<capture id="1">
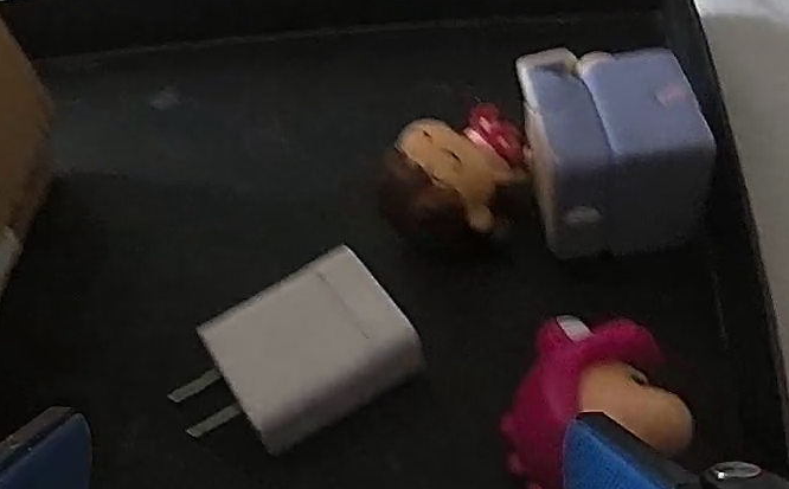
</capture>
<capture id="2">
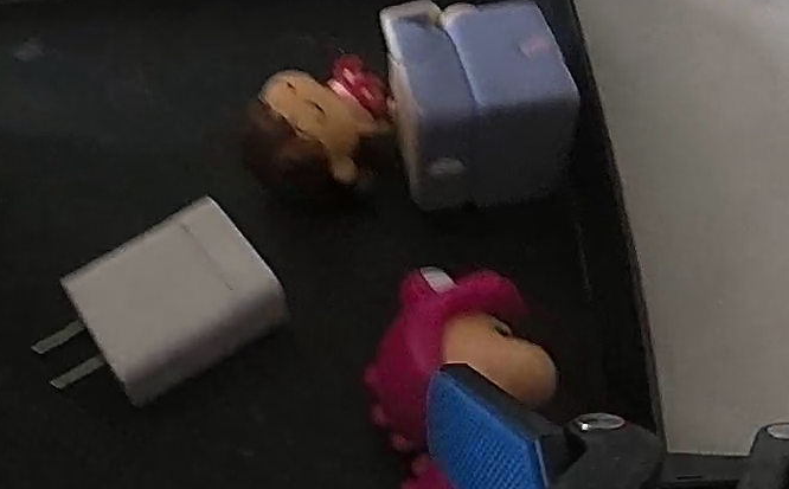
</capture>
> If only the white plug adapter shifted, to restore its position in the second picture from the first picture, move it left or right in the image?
left
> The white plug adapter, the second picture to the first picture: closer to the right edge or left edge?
right edge
